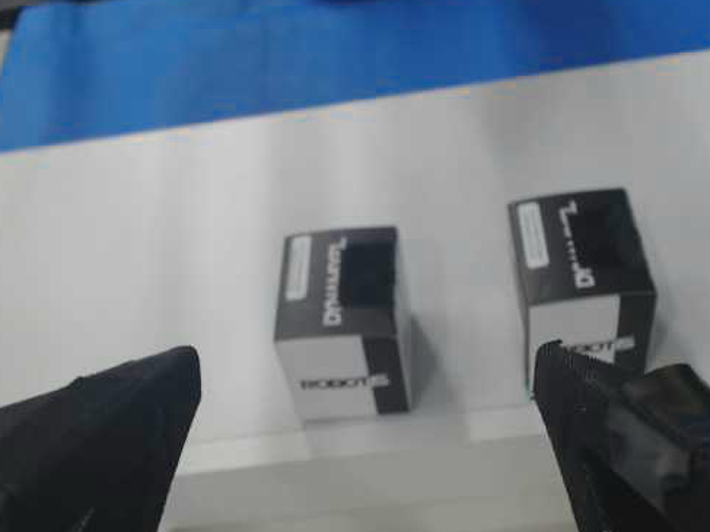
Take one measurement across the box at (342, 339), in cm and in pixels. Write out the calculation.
True span ≈ 7.6 cm
Opposite edges: (335, 231), (348, 416)
Apparent span = √((348 - 335)² + (416 - 231)²) = 185 px
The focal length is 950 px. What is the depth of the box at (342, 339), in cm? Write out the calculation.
Depth = focal length · true span / apparent span = 950 · 7.6 / 185 = 39.0 cm
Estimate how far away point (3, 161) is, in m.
0.545
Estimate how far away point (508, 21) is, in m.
0.696
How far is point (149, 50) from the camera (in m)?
0.747
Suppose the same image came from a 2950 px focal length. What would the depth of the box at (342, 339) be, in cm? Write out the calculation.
Depth = focal length · true span / apparent span = 2950 · 7.6 / 185 = 121.2 cm
